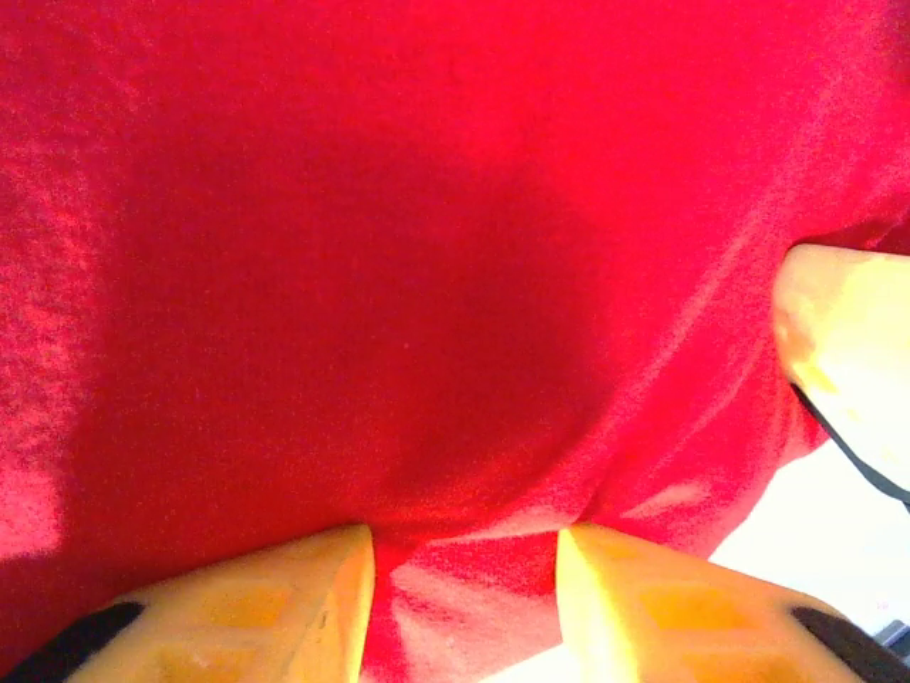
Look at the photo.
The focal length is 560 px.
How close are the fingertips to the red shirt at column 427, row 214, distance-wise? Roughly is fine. I'd put it at 0.05m.
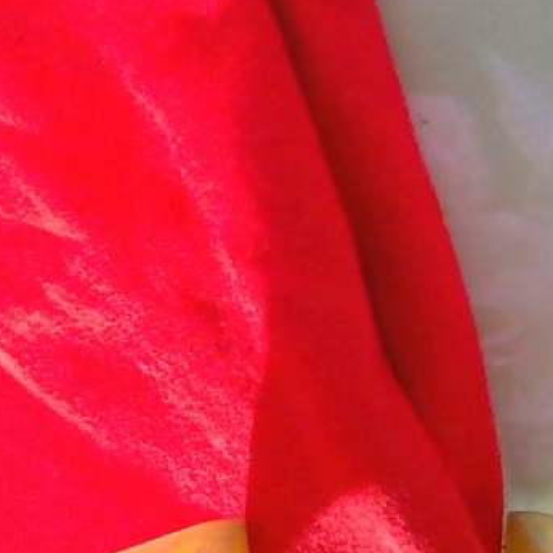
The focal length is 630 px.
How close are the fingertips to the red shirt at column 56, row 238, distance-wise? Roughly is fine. I'd put it at 0.07m.
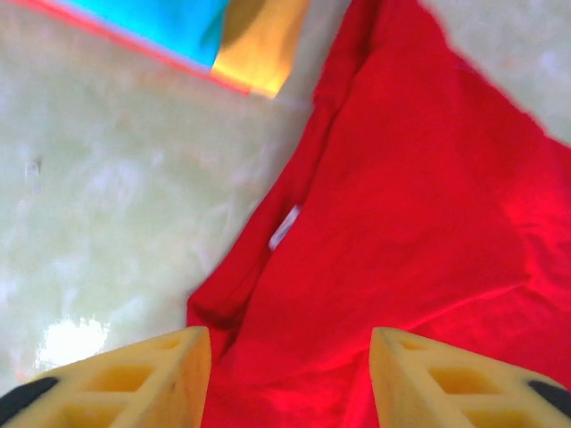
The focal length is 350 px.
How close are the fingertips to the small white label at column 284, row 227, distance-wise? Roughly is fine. I'd put it at 0.11m.
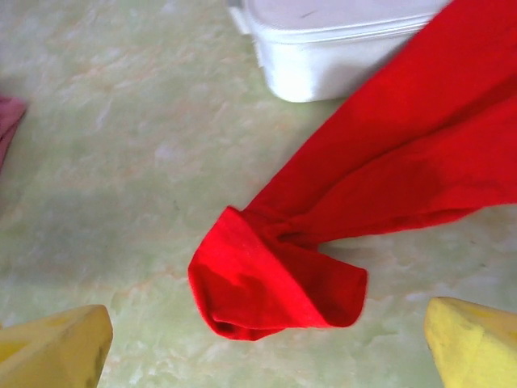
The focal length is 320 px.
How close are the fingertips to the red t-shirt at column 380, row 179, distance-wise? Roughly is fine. I'd put it at 0.20m.
